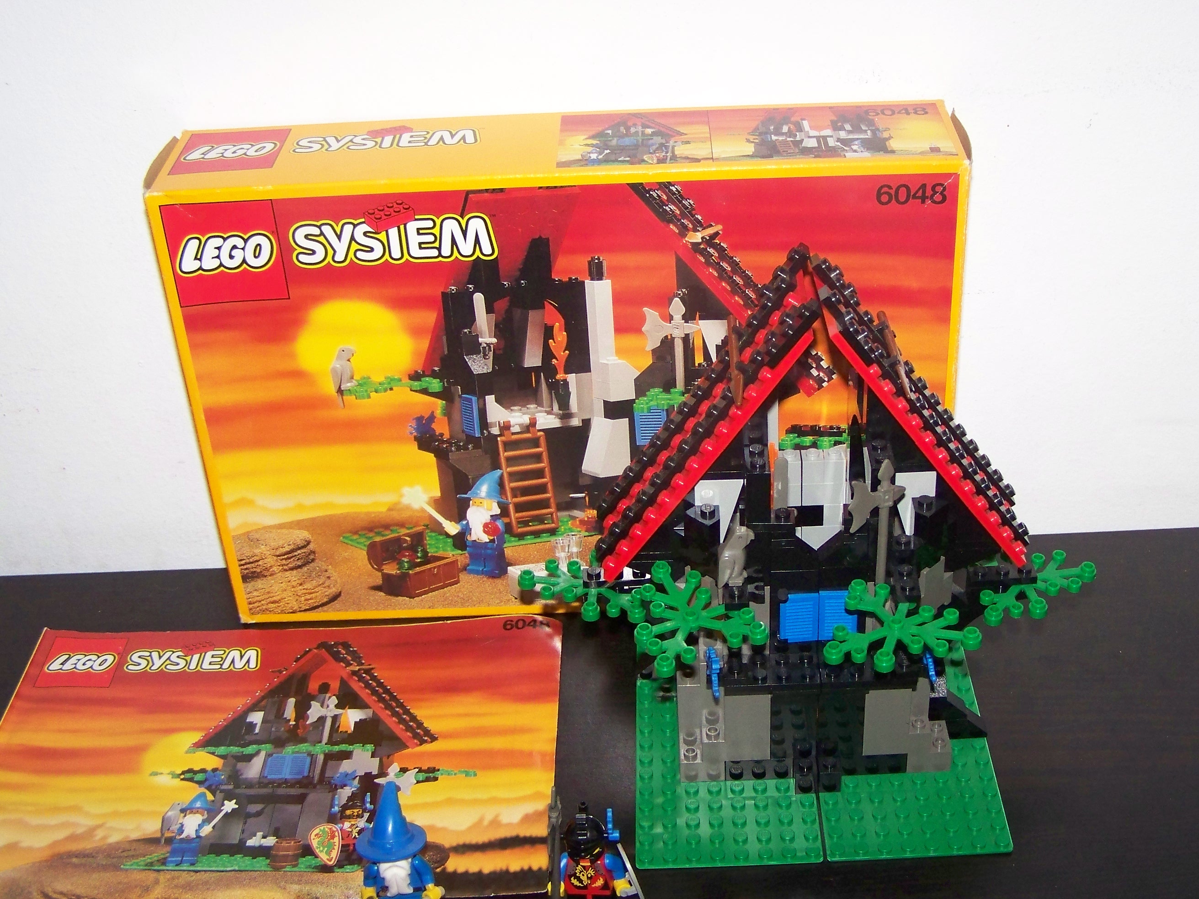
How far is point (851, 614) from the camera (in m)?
0.458
